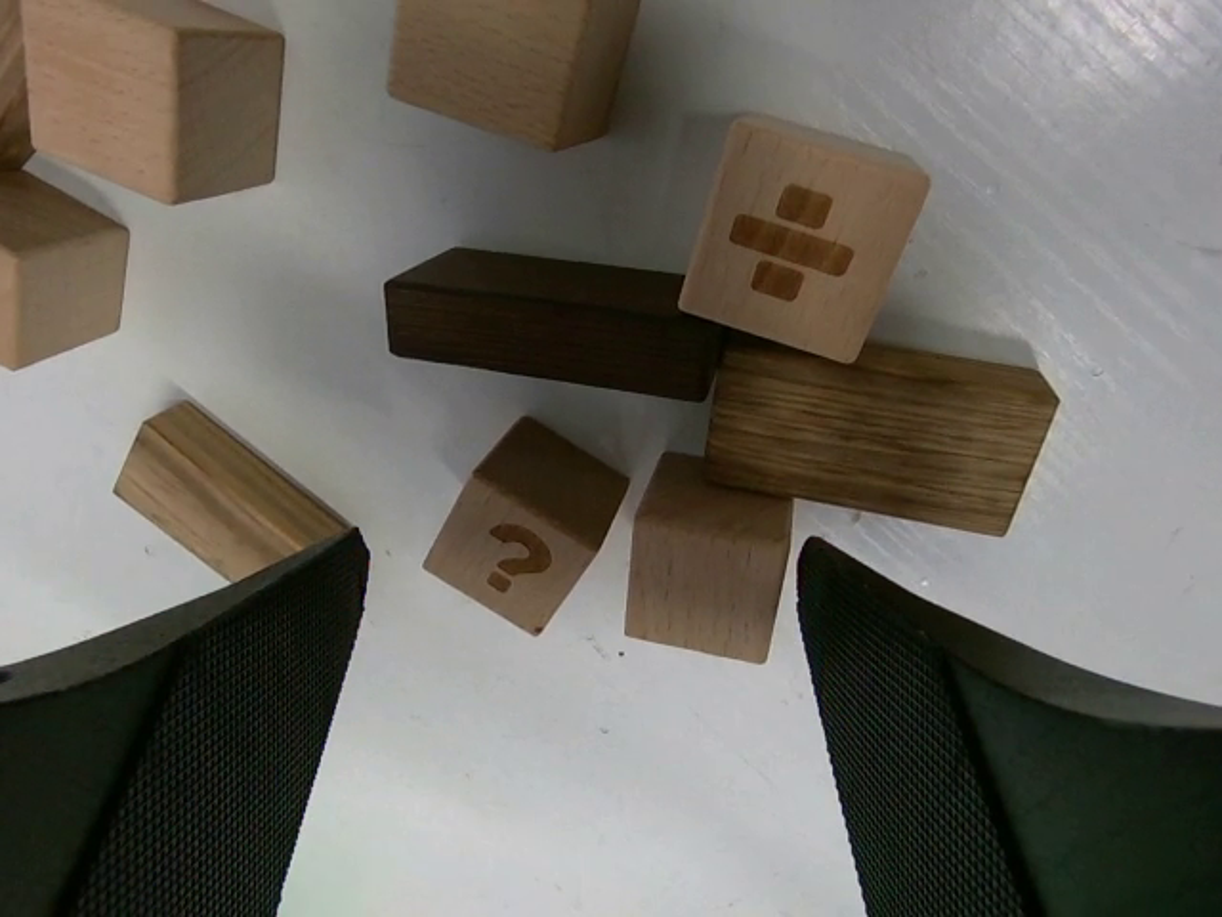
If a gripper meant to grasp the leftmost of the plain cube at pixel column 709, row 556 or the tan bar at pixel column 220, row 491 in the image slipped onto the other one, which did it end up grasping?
The plain cube
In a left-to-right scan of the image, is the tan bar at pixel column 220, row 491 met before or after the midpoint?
Before
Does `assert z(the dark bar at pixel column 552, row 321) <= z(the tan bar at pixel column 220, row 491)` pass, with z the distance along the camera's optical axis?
Yes
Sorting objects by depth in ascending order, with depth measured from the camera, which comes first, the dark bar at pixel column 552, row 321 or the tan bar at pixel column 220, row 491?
The dark bar
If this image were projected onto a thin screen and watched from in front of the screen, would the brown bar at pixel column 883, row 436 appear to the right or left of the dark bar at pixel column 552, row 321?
Right
